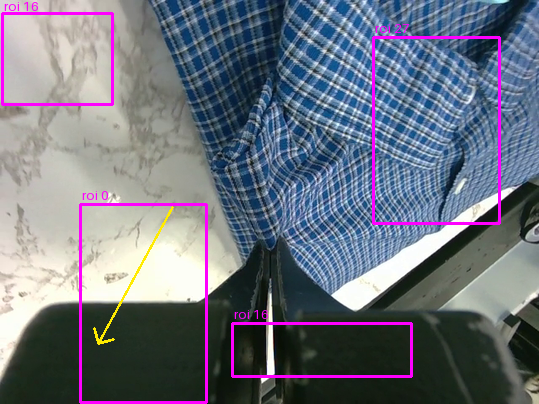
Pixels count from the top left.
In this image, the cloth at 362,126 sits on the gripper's right.
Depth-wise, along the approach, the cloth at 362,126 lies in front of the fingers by 4.8 centimetres.
